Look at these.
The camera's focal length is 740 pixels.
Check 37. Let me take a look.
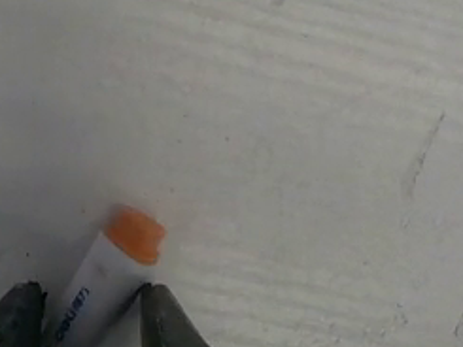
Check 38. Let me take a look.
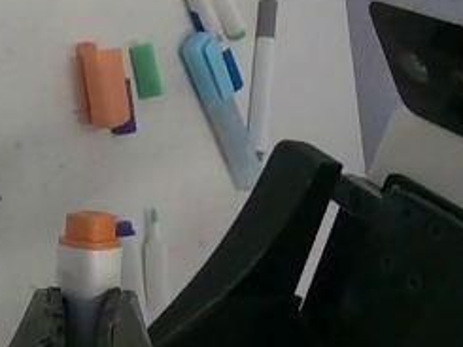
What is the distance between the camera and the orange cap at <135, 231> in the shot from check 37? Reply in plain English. The camera is 15 centimeters from the orange cap at <135, 231> in the shot from check 37.
